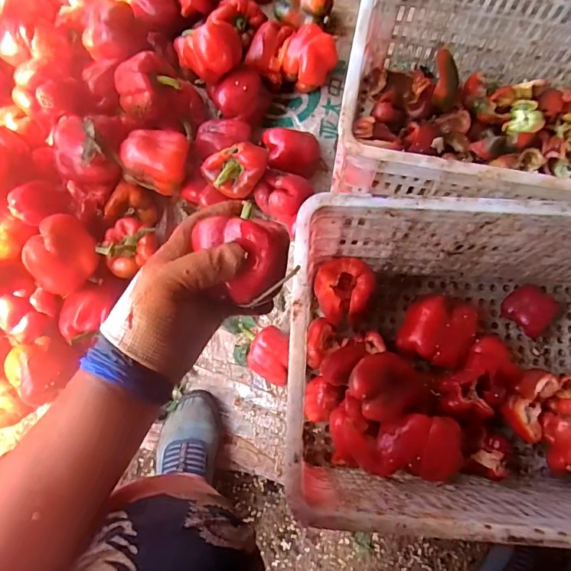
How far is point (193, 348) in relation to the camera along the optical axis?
1.173 feet

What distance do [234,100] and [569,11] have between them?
0.531 m

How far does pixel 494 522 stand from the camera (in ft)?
1.469

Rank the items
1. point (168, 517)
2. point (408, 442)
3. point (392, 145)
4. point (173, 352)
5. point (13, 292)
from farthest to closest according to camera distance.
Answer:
1. point (392, 145)
2. point (13, 292)
3. point (408, 442)
4. point (173, 352)
5. point (168, 517)

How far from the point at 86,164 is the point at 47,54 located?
0.721 feet

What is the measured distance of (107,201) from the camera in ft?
2.488

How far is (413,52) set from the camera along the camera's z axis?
2.688 feet

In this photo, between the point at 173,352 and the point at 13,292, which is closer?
the point at 173,352

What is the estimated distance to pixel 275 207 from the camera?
0.743 metres

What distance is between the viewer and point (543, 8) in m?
0.688

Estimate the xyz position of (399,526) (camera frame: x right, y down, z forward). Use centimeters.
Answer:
(11.0, 23.4, 44.6)

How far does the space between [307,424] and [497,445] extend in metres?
0.285

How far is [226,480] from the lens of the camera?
0.721m

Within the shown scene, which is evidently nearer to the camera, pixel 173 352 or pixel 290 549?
pixel 173 352

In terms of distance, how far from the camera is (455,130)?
32.66 inches

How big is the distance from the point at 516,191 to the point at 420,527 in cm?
39.3

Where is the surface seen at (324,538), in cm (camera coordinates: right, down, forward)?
(6.1, 39.0, 70.9)

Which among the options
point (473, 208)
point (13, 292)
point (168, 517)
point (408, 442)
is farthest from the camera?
point (13, 292)

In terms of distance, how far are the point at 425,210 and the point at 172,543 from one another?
1.368 feet

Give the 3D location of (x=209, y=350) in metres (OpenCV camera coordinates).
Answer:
(-0.128, 0.109, 0.773)

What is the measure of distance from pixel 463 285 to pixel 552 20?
428 millimetres

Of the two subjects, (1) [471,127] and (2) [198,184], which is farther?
(1) [471,127]

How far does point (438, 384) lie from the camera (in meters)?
0.683
